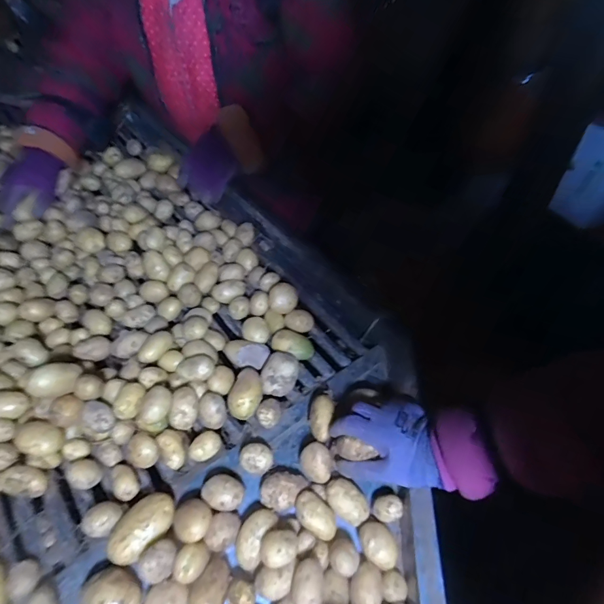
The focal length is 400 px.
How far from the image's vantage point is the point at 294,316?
2.031ft

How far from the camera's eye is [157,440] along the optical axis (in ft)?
1.65

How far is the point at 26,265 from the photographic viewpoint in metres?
0.69

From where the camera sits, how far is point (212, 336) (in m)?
0.61

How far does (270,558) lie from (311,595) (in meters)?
0.05

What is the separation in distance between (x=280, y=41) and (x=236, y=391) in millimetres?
534

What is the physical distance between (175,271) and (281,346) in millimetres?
232

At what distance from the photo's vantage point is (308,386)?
1.908ft

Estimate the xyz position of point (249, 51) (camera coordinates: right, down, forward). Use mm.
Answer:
(-81, -385, 623)

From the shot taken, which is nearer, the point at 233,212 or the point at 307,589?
the point at 307,589

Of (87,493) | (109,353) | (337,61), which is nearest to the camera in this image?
(87,493)

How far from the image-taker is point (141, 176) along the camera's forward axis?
83.3 centimetres

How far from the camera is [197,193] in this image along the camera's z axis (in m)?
0.74

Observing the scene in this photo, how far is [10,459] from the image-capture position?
0.48 metres

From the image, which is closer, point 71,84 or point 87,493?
point 87,493

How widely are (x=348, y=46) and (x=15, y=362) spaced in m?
0.68

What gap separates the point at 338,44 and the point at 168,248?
430 mm

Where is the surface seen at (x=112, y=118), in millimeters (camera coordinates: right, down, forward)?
(-483, -468, 1032)

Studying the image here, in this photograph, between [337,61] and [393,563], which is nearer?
[393,563]

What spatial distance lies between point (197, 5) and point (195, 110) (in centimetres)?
15.6

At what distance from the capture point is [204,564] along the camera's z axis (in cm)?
41.6

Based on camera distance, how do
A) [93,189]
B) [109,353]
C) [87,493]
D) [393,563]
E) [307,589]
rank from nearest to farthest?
[307,589] < [393,563] < [87,493] < [109,353] < [93,189]

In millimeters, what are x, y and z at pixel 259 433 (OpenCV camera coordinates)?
(-55, 173, 529)
